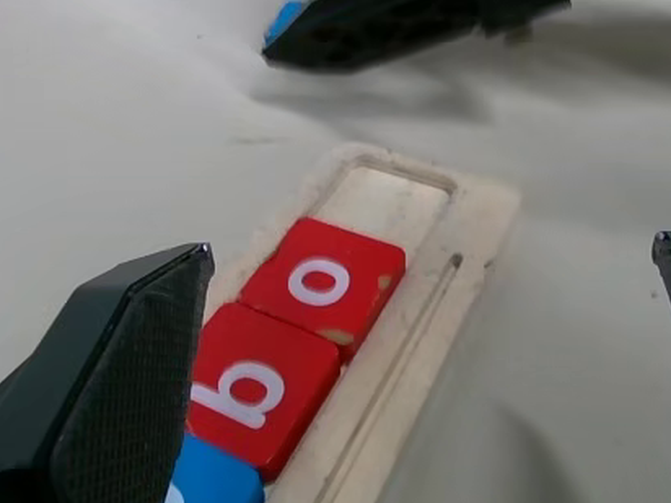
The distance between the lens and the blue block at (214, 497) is 5 inches.
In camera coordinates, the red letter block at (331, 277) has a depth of 6 inches.
